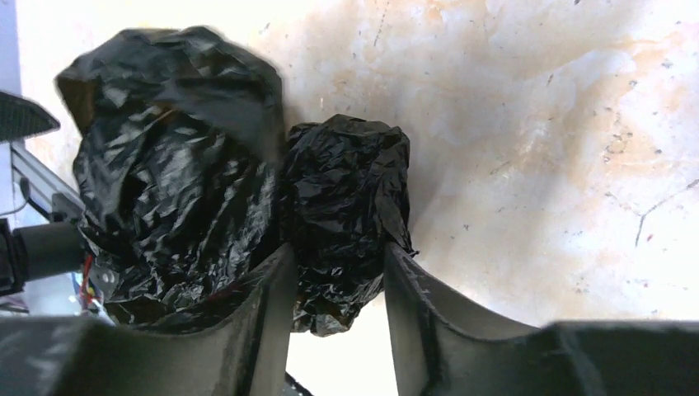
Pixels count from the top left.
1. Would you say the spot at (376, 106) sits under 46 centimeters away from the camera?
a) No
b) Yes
b)
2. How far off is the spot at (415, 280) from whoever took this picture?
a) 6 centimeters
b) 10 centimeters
b)
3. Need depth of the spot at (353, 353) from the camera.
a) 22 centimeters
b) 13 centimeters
a)
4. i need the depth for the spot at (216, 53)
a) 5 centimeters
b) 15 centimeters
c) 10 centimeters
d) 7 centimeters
b)
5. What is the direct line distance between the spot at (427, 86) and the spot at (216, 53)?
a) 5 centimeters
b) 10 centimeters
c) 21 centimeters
b)
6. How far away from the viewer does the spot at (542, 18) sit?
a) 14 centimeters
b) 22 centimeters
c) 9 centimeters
a)
